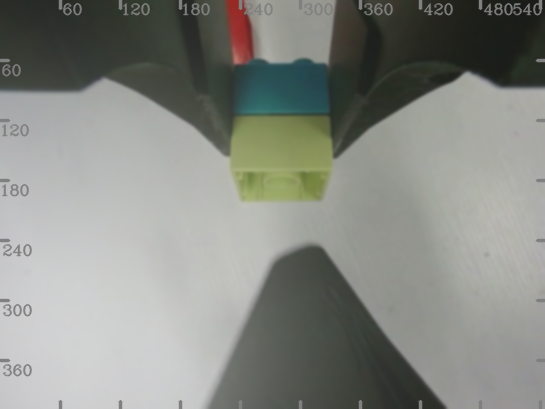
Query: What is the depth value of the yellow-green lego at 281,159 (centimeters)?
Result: 11.6 centimetres
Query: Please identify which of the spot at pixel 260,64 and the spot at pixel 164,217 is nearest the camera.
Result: The spot at pixel 260,64
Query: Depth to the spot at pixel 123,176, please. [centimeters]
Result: 25.7 centimetres
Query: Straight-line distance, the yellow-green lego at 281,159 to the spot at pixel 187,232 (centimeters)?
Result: 15.1 centimetres
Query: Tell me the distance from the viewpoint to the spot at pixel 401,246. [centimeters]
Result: 23.7 centimetres
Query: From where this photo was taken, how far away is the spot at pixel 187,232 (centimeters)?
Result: 25.1 centimetres
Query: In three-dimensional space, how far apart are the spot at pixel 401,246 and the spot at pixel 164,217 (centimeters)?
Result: 15.4 centimetres
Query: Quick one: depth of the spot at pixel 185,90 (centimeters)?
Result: 8.1 centimetres
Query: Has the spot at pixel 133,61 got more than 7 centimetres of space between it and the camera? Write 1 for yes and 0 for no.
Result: 0
